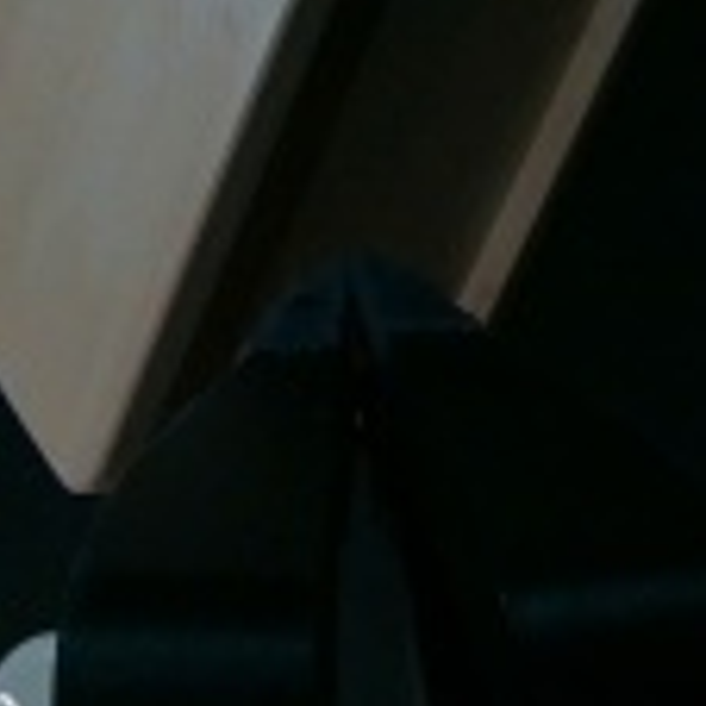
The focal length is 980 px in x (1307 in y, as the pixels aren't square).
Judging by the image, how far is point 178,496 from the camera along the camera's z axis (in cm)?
8.5

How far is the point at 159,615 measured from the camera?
73 mm

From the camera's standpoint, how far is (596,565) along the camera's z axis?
7.7 cm

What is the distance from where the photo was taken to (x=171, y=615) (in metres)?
0.07

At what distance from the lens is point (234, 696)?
0.07m

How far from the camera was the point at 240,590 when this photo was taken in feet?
0.25

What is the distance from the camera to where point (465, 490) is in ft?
0.28

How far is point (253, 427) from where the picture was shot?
96mm
